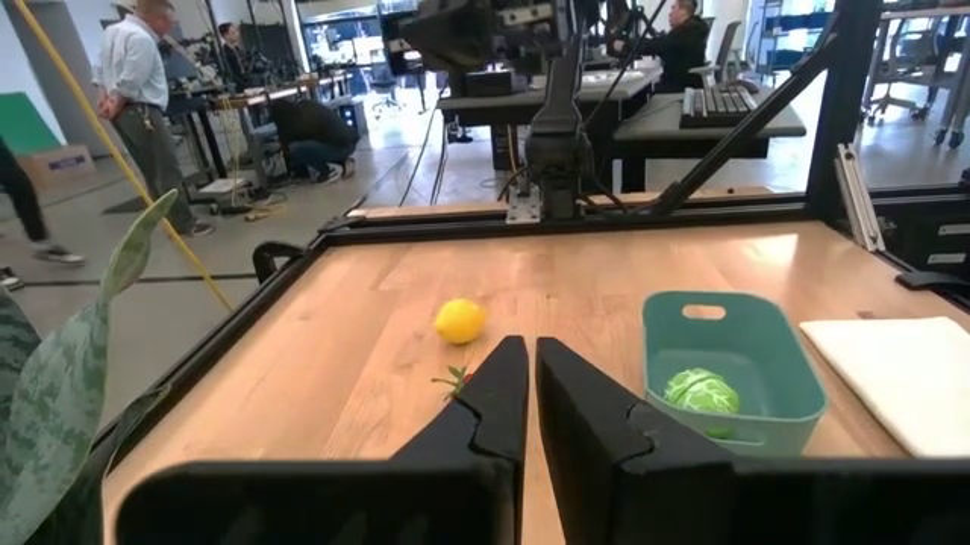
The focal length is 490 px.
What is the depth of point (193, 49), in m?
3.589
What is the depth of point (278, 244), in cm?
67.7
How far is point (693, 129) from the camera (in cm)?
96.8
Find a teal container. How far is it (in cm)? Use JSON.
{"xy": [743, 345], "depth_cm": 40.4}
